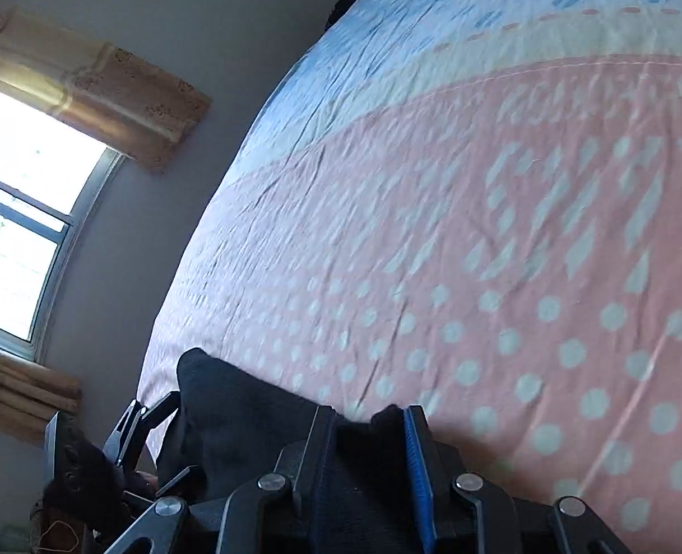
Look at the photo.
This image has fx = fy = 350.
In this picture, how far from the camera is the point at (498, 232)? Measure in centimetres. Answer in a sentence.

Along the camera's viewing axis, the point at (498, 232) is 13.1 centimetres out.

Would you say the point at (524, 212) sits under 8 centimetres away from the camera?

No

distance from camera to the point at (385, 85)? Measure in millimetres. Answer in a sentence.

In this image, the depth of the point at (385, 85) is roughly 274 millimetres.

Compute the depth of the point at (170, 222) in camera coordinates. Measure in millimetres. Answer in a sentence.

Relative to the camera, the point at (170, 222) sits at a depth of 1240 millimetres.

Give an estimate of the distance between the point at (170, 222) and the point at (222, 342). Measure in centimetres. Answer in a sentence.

The point at (222, 342) lies at a distance from the point at (170, 222) of about 116.2 centimetres.

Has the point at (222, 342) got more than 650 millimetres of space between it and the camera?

No

